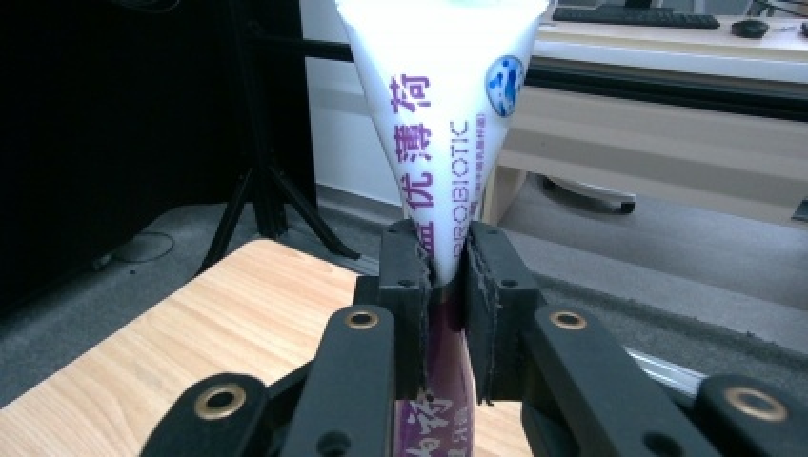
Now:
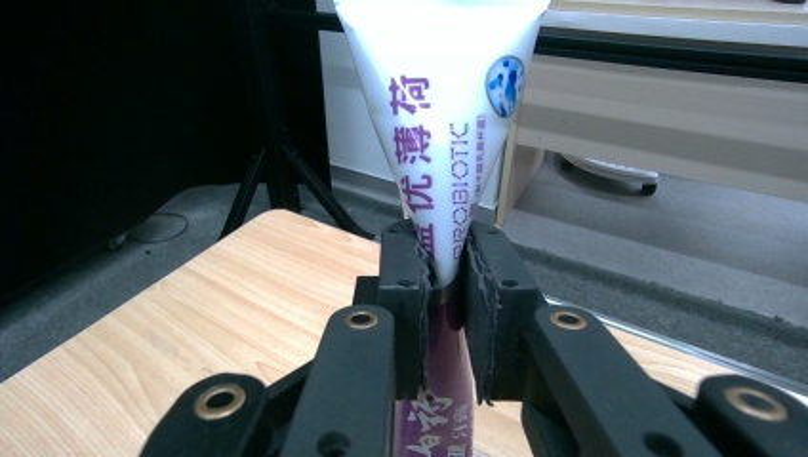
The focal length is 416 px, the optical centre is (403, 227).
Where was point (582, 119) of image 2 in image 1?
[560, 142]
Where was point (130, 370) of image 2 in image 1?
[115, 403]
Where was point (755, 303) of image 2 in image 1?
[728, 319]
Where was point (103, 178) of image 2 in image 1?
[89, 198]
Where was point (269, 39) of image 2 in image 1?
[257, 63]
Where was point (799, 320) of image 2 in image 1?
[770, 336]
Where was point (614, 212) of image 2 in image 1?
[595, 230]
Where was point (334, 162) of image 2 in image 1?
[320, 182]
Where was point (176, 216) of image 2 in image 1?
[162, 235]
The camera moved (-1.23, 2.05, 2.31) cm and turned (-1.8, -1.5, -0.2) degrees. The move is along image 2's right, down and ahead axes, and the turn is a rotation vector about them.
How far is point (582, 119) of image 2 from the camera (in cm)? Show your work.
Same point in image 1: (560, 142)
Lens distortion: small
Corrected for the turn = (560, 142) rotated by (1.8, 1.5, 0.2) degrees = (574, 128)
Parallax in y = 128 - 119 = 9 px, too small to triangulate
Depth by eye ≈ 116.1 cm
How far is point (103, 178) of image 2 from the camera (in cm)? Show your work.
Same point in image 1: (89, 198)
Lens distortion: small
Corrected for the turn = (89, 198) rotated by (1.8, 1.5, 0.2) degrees = (105, 184)
Parallax in y = 184 - 178 = 6 px, too small to triangulate
Depth by eye ≈ 123.2 cm
